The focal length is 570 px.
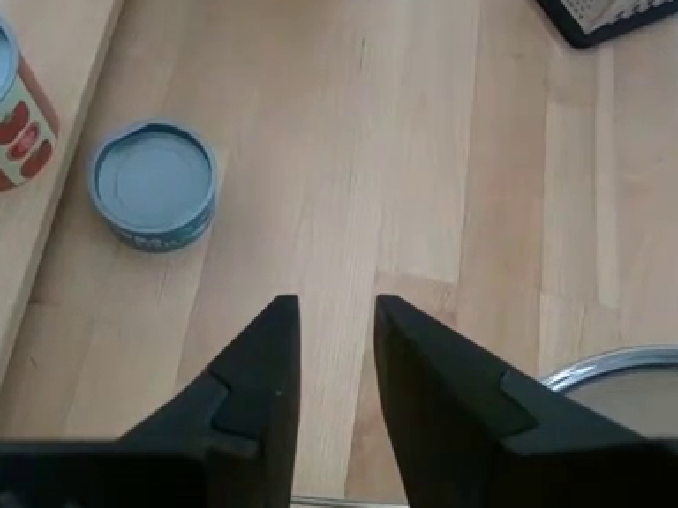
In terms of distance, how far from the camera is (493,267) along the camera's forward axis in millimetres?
331

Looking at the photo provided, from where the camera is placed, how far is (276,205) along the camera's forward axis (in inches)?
12.64

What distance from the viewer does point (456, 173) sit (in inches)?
13.63

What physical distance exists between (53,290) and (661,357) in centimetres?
29.0

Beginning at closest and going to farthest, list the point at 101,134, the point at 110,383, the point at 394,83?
1. the point at 110,383
2. the point at 101,134
3. the point at 394,83

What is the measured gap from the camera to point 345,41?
364 millimetres

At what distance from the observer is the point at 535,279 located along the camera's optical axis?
13.10 inches

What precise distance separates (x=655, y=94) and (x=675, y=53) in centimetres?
4.1

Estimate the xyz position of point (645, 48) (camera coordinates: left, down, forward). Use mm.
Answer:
(-207, -140, 400)

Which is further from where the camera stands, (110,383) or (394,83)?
(394,83)

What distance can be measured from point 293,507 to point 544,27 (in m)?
0.339

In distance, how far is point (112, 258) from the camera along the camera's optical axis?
296 millimetres

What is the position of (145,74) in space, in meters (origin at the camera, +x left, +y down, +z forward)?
(0.118, -0.109, 0.333)

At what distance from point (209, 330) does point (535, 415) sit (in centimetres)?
24.6

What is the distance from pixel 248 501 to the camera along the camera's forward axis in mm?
53

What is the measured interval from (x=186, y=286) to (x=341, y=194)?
0.102 m

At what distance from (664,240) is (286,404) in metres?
0.340

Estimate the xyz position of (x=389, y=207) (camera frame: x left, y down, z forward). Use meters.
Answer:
(-0.028, -0.027, 0.332)

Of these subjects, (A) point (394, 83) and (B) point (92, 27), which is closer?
(B) point (92, 27)

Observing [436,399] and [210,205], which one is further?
[210,205]

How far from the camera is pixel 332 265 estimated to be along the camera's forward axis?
1.035 ft

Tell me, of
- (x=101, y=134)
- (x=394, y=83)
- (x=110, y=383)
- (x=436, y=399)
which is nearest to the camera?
(x=436, y=399)

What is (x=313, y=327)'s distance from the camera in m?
0.303
